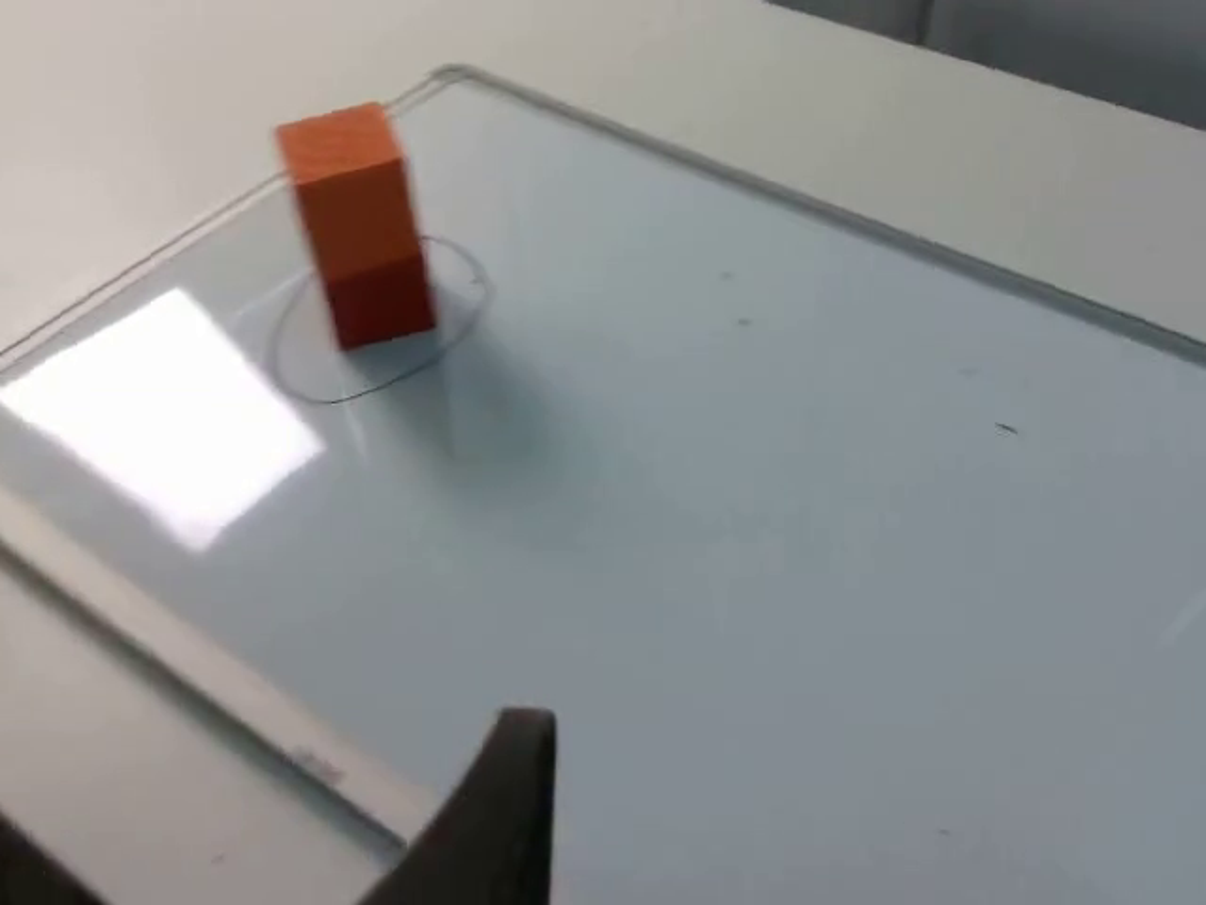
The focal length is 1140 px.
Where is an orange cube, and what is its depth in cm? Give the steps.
Location: (342, 155)
Endpoints: (331, 114), (389, 338)
Span in the image = √((389 − 331)² + (338 − 114)²) = 231 px
Actual span ≈ 10.6 cm
Depth = focal length × actual span ÷ span in the image = 1140 × 10.6 ÷ 231 = 52.3 cm
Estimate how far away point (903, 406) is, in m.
0.530
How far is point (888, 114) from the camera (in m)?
0.708
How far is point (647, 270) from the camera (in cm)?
60.3
